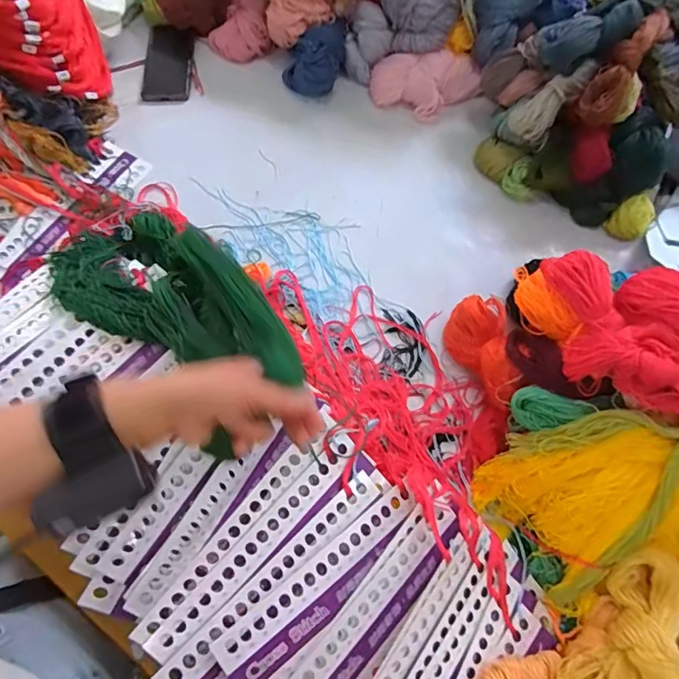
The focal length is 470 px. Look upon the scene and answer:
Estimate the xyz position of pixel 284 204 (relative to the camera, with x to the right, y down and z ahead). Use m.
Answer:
(-0.078, -0.194, 0.679)

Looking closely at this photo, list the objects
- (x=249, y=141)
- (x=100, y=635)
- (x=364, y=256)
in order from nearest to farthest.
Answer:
(x=100, y=635) < (x=364, y=256) < (x=249, y=141)

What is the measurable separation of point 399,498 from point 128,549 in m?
0.255

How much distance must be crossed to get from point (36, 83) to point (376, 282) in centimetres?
55.8

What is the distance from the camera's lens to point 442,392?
0.581 metres

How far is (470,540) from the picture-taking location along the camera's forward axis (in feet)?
1.469

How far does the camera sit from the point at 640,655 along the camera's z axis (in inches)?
15.94

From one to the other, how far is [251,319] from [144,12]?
720 millimetres

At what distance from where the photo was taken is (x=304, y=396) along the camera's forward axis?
1.219ft

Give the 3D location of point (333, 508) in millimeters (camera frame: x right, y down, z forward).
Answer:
(-6, 162, 451)

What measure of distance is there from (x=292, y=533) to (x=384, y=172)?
1.731 feet

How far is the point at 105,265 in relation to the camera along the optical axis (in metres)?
0.550

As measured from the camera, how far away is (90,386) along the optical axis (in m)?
0.318

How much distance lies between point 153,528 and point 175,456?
6.5cm

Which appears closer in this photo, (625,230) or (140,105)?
(625,230)

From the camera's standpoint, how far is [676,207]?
0.698 m

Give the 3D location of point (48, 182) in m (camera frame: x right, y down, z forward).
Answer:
(-0.410, -0.220, 0.665)

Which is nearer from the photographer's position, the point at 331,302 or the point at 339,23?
the point at 331,302

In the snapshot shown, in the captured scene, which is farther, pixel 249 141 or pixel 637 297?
pixel 249 141

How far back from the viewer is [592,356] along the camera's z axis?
44.2cm

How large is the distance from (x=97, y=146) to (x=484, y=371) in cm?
64.1

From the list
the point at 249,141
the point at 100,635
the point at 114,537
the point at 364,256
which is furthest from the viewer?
the point at 249,141

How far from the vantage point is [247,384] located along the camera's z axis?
0.350 metres
